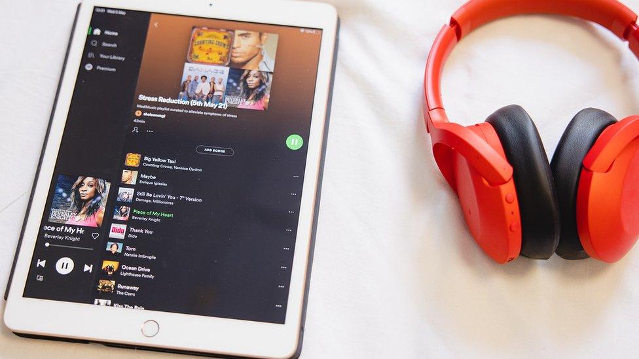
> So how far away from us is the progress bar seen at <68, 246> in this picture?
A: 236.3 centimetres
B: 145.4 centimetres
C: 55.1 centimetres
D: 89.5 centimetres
C
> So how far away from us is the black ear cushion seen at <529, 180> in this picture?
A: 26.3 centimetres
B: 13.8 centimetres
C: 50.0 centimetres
C
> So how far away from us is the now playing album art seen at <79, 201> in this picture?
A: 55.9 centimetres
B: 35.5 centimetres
A
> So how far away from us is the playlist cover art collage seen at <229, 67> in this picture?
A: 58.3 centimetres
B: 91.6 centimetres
A
